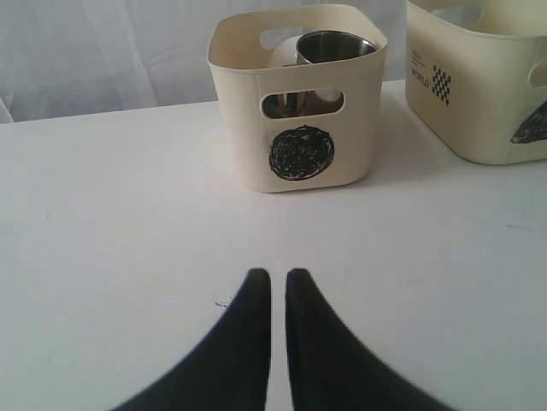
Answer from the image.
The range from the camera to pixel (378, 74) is 386 mm.
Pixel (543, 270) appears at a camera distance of 352 mm.
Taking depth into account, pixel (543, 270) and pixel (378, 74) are 216 mm apart.
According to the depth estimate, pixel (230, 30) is 561 mm from the camera.
